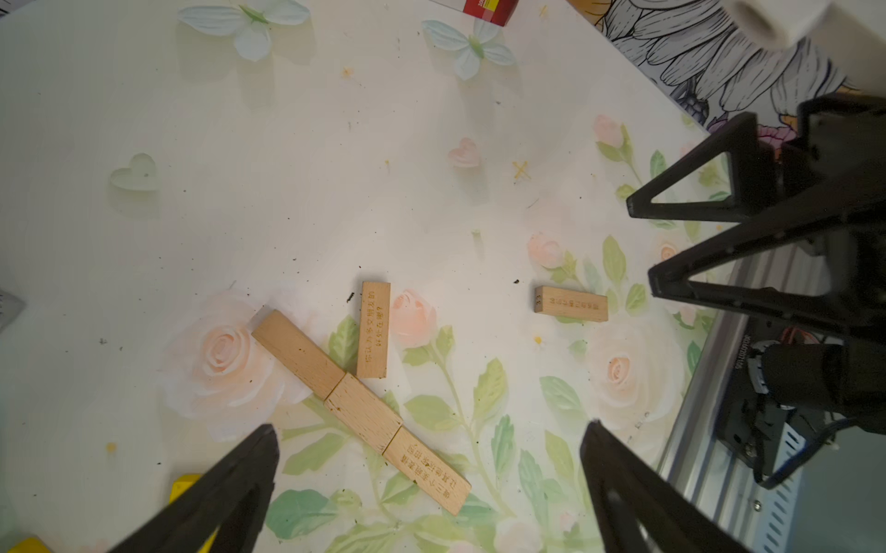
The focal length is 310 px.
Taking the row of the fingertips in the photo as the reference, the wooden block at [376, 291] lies above it.
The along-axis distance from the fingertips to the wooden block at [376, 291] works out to 17.1 cm.
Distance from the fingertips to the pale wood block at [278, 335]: 19.3 cm.
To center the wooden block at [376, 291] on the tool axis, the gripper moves 4.9 cm left and 5.1 cm down.
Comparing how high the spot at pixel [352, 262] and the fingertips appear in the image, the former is higher.
